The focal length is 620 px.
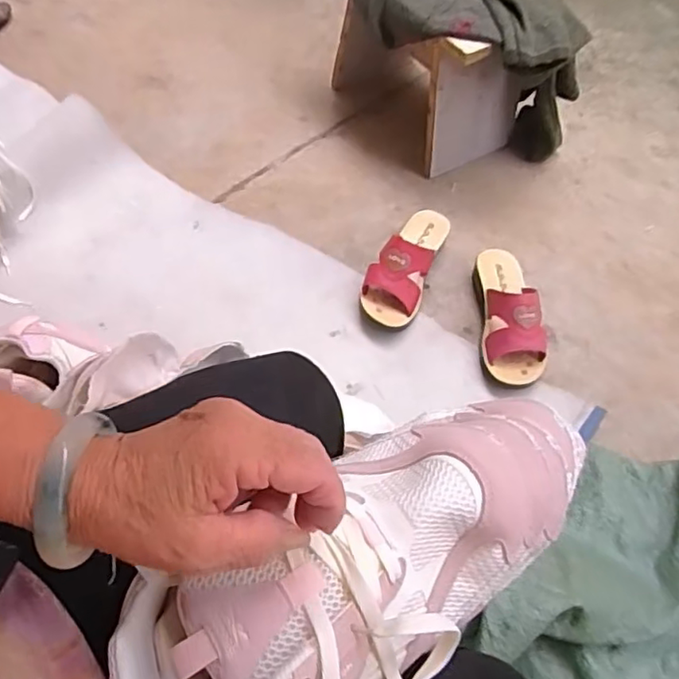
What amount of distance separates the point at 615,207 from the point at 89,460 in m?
1.04

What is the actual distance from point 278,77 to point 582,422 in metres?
0.87

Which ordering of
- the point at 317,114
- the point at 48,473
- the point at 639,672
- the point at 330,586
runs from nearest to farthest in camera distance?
the point at 48,473
the point at 330,586
the point at 639,672
the point at 317,114

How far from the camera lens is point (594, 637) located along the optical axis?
648 millimetres

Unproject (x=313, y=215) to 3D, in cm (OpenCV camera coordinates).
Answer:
(-4.6, -19.7, 104.0)

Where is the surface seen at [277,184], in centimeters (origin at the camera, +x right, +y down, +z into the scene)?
(-11.0, -25.8, 107.6)

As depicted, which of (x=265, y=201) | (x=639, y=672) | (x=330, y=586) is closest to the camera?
(x=330, y=586)

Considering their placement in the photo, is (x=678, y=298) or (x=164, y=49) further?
(x=164, y=49)

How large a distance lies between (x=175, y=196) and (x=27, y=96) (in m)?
0.40

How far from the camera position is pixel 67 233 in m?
0.98

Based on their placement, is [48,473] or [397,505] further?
[397,505]

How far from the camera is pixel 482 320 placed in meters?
0.94

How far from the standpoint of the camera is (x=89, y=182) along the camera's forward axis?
1033mm

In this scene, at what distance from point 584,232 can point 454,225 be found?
8.06 inches

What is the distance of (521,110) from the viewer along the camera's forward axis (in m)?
1.14

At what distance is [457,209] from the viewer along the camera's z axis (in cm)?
105.6

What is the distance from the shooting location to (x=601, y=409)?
2.845 feet

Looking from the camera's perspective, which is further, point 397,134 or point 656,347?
point 397,134

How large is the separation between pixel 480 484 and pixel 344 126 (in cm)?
95.4

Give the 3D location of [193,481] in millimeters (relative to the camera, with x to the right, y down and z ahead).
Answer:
(-55, 54, 224)

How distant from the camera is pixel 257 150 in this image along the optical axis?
1.13 metres

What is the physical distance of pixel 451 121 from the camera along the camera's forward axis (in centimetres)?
105.0

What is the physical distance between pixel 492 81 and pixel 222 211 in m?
0.46
